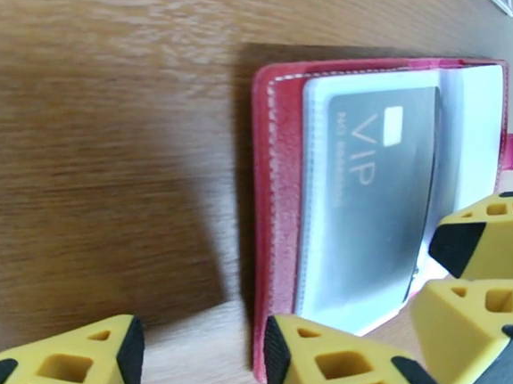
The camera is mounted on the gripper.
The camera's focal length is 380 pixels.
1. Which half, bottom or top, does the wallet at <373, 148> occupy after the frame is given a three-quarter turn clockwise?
top
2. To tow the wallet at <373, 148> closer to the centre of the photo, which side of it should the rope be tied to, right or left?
left
